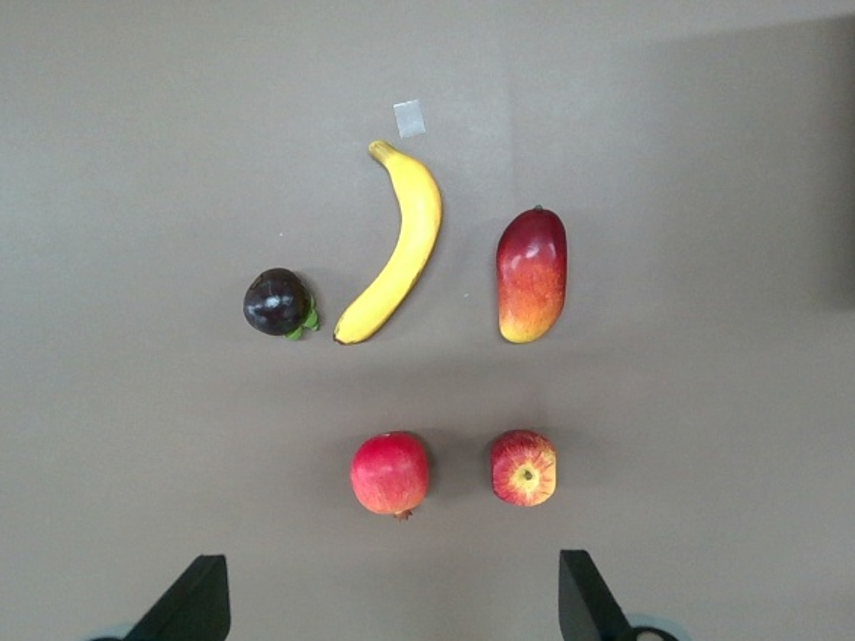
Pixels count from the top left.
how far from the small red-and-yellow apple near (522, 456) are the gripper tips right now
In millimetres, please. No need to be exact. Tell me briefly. My estimate: 372 mm.
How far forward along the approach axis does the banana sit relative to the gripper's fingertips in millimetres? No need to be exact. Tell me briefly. Around 350 mm to go.
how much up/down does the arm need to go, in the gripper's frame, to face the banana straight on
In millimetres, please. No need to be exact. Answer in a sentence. Shift 176 mm up to line up.
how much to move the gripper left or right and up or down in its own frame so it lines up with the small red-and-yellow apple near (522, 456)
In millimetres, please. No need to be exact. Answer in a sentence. You'd move 94 mm right and 65 mm down.
